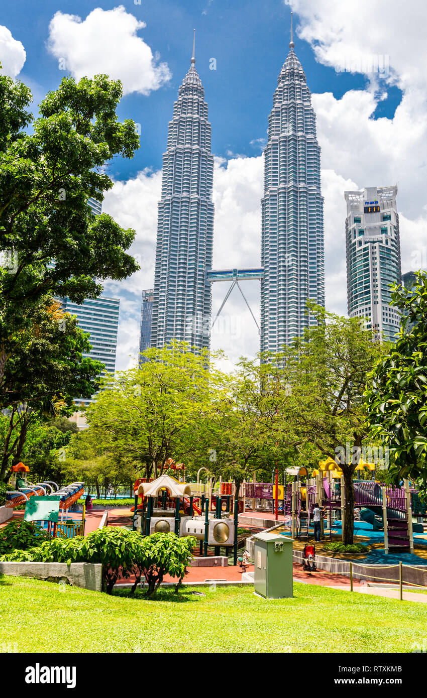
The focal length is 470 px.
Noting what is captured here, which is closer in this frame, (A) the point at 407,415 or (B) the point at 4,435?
(A) the point at 407,415

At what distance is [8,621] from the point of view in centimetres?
689

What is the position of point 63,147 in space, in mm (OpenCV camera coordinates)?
(-4430, -5939, 13695)

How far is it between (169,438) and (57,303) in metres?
10.3

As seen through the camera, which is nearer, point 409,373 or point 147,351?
point 409,373

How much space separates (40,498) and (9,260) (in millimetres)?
8302

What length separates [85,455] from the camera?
4334cm

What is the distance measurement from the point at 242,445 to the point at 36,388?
36.9 feet

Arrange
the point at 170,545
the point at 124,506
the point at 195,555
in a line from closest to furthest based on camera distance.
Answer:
the point at 170,545 < the point at 195,555 < the point at 124,506

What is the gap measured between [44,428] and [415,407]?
147 feet

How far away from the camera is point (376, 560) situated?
18.9 metres

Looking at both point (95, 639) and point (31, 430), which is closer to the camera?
point (95, 639)

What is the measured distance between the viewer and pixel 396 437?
8164 mm

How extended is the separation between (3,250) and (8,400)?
458 inches

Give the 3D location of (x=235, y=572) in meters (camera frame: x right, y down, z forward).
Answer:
(0.80, 8.01, 16.66)

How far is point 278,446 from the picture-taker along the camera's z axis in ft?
75.4

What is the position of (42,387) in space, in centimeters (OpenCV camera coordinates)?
(-904, 206, 2464)

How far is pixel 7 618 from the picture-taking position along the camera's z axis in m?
7.10

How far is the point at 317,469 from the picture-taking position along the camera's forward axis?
29250 mm

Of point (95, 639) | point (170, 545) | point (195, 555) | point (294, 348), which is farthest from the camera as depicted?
point (294, 348)

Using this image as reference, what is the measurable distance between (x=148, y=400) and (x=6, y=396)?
7499 mm

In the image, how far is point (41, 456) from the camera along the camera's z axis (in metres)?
44.0

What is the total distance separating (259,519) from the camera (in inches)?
1265
